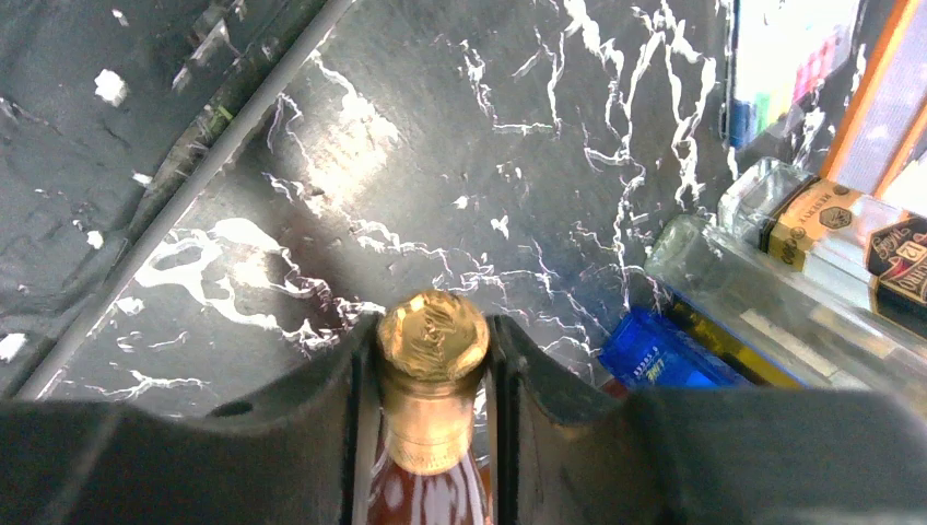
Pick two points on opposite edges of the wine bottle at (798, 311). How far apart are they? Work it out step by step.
Physical span ≈ 5.7 cm
Edge pixels: (772, 361), (814, 283)
Apparent span = √((814 − 772)² + (361 − 283)²) = 89 px
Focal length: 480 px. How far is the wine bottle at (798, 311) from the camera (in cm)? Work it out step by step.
Depth = focal length × physical span / apparent span = 480 × 5.7 / 89 = 30.7 cm
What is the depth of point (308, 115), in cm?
16.8
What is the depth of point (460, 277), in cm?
26.1
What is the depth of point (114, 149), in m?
0.143
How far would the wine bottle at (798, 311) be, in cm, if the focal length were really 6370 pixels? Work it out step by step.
Depth = focal length × physical span / apparent span = 6370 × 5.7 / 89 = 408.0 cm
